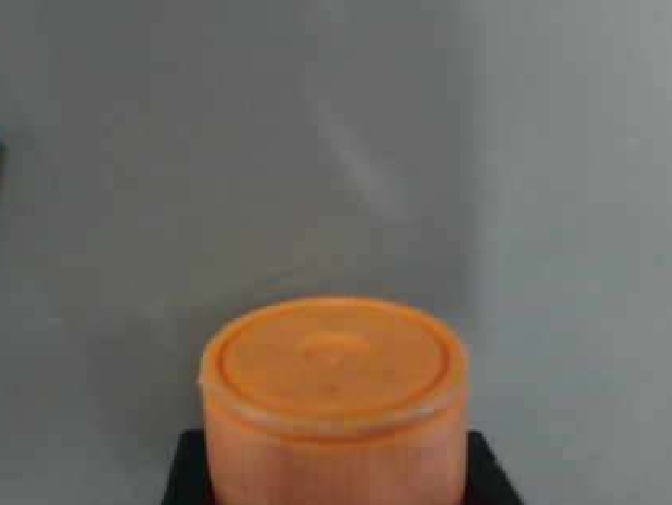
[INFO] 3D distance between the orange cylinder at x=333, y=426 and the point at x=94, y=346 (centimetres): 5.7
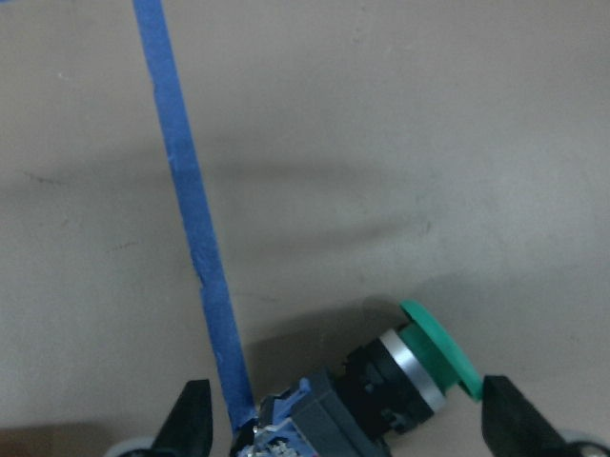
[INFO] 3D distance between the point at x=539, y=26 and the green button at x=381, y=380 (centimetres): 15.1
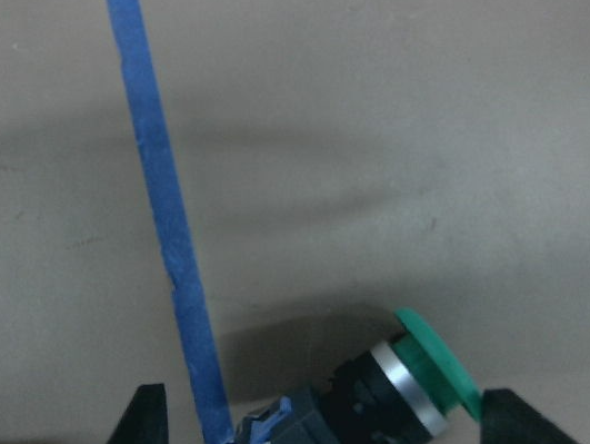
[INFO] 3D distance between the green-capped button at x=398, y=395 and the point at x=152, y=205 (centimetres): 9.4
